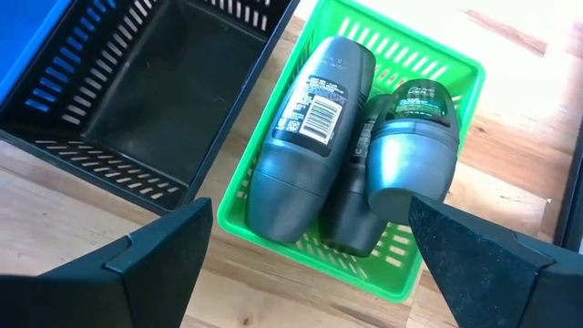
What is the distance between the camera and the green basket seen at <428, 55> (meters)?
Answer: 0.19
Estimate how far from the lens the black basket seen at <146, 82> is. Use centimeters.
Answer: 21
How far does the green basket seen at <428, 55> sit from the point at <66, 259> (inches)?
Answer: 11
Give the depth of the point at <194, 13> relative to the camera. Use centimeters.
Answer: 22
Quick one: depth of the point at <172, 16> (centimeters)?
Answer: 22
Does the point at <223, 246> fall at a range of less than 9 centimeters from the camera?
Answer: No.
